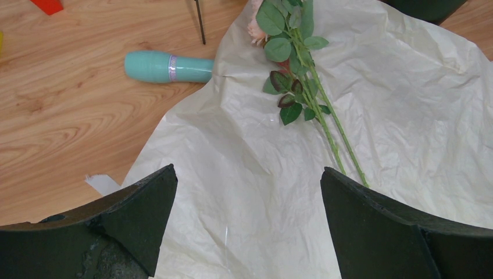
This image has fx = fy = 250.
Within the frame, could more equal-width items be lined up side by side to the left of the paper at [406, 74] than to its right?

yes

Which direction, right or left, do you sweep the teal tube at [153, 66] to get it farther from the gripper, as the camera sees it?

left

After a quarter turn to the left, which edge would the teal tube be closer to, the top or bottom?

bottom

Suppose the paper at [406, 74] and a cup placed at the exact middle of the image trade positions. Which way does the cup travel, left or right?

right

